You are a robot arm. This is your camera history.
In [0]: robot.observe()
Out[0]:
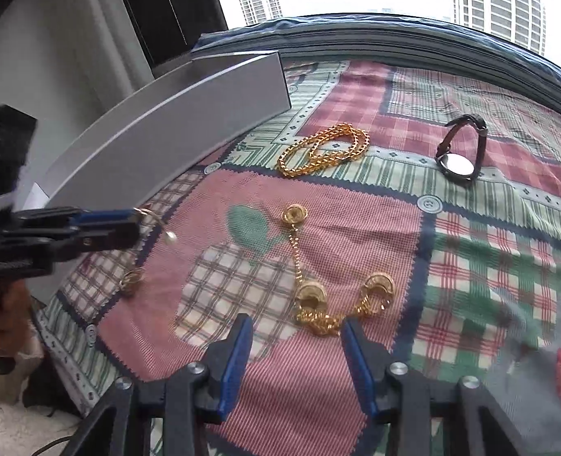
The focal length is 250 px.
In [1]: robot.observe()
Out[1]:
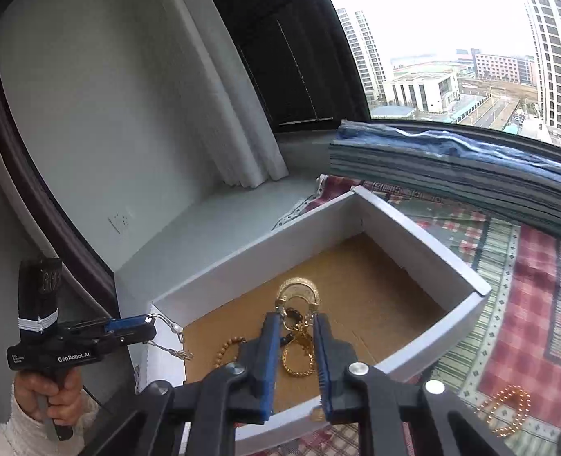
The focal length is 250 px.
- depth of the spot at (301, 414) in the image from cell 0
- Roughly 11.6 centimetres.
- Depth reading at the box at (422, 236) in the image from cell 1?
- Roughly 30.9 centimetres.
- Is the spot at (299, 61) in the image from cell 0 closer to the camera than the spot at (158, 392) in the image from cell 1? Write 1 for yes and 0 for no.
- 0
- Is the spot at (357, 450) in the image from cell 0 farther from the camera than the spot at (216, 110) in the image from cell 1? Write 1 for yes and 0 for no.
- 0
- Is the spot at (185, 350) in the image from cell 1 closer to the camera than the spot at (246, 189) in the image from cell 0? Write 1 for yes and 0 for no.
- 0
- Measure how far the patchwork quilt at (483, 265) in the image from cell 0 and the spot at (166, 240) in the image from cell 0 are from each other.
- Roughly 28.6 centimetres.
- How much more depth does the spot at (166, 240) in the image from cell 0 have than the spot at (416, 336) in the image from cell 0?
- Roughly 10.7 centimetres.
